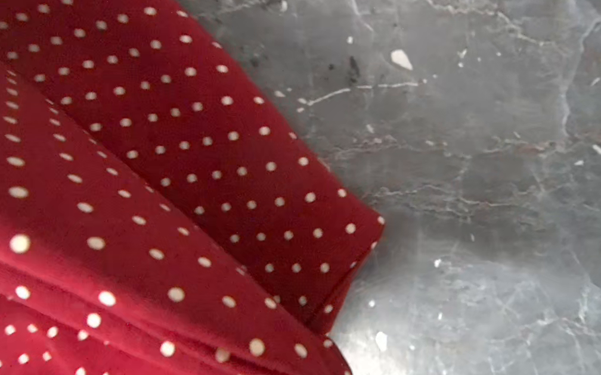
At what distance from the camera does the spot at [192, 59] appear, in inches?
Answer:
6.4 in
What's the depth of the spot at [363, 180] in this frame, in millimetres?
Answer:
159 mm
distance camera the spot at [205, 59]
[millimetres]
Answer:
163 mm
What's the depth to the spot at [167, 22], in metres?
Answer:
0.165 m
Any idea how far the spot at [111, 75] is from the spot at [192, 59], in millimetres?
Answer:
33 mm
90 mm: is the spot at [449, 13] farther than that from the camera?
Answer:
yep
